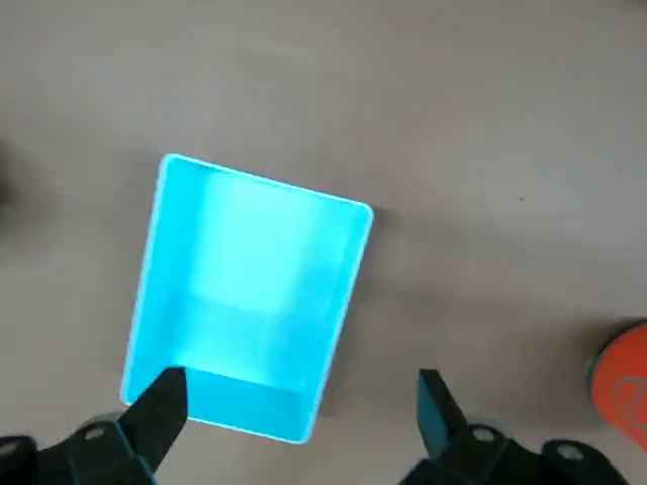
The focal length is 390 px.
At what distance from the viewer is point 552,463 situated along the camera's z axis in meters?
0.088

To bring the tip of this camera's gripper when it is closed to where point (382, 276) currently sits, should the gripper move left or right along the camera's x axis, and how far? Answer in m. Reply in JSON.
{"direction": "right", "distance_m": 0.091}

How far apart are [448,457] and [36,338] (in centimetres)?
68.4

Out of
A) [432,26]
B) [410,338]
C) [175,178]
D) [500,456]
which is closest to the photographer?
[500,456]

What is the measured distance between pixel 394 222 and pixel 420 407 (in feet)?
1.428

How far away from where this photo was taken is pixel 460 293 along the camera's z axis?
576 mm

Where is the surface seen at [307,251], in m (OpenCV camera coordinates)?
(-0.025, 0.004, 0.560)

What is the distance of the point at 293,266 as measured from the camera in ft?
1.853

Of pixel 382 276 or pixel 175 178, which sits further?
pixel 382 276

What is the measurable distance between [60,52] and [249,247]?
0.350 meters

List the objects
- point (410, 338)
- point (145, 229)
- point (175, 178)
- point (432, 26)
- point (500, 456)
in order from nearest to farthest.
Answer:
point (500, 456)
point (175, 178)
point (432, 26)
point (145, 229)
point (410, 338)

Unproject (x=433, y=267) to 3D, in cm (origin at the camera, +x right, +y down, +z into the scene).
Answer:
(15.6, 2.8, 56.7)

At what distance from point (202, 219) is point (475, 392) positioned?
48.9 centimetres

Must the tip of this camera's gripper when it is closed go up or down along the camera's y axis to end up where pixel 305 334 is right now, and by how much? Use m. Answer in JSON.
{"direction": "down", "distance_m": 0.079}

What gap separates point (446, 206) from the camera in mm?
550

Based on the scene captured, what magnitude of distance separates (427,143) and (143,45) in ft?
1.295

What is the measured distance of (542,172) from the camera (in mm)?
541

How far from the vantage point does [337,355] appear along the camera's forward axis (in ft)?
1.948

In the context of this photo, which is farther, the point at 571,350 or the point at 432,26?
the point at 571,350

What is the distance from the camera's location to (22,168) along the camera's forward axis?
0.534 meters

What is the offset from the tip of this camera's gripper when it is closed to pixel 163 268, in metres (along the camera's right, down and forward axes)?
(-0.199, -0.025, 0.343)

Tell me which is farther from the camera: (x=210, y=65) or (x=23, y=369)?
(x=23, y=369)

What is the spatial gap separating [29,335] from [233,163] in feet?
1.332

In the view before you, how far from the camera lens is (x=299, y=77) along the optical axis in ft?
1.685

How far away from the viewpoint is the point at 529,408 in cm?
61.6

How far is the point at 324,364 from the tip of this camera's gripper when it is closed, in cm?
36.4

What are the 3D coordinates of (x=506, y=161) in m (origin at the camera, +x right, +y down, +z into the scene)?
(0.250, -0.120, 0.538)
